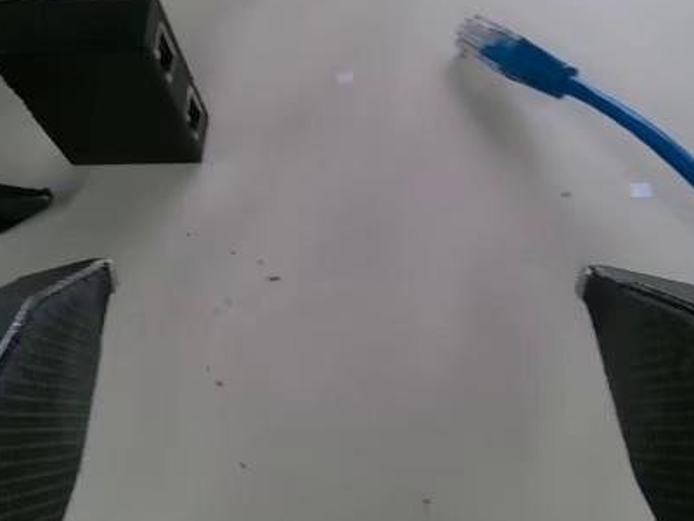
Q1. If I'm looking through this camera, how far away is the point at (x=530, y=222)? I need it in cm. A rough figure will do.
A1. It's about 19 centimetres away.

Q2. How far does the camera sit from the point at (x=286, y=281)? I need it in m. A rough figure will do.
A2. Looks like 0.19 metres.

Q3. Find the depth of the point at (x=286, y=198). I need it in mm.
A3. About 203 millimetres from the camera.

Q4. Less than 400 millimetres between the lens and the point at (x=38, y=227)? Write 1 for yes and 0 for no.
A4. 1

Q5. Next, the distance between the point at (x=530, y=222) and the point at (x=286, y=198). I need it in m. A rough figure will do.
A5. About 0.07 metres.

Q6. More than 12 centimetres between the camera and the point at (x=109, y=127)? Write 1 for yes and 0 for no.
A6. 1

